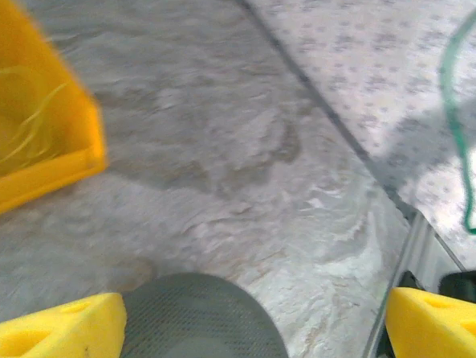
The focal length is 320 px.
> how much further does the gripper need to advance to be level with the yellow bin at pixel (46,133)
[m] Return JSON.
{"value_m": 0.237}
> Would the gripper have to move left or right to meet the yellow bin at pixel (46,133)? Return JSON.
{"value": "left"}
